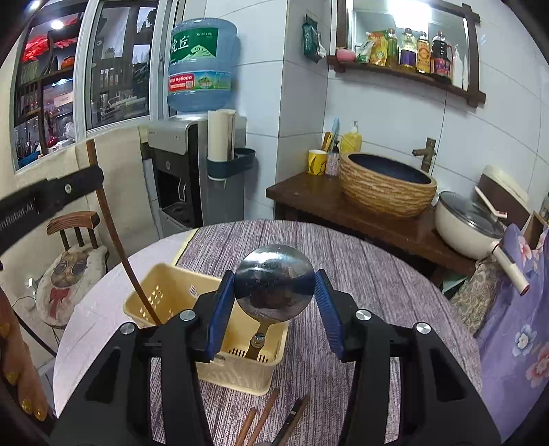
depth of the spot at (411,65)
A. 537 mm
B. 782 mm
A.
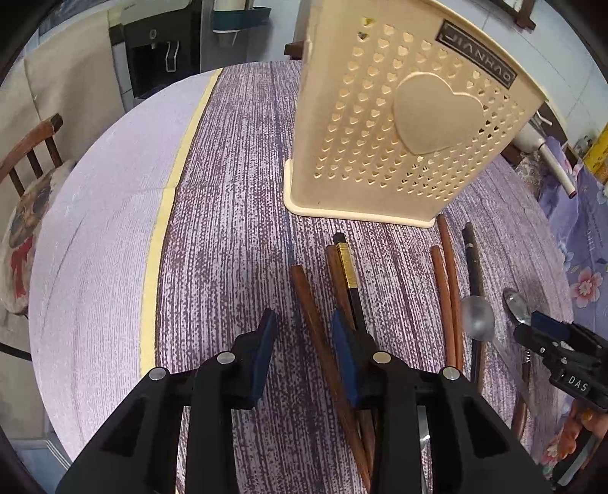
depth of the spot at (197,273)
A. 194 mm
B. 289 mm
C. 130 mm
C.
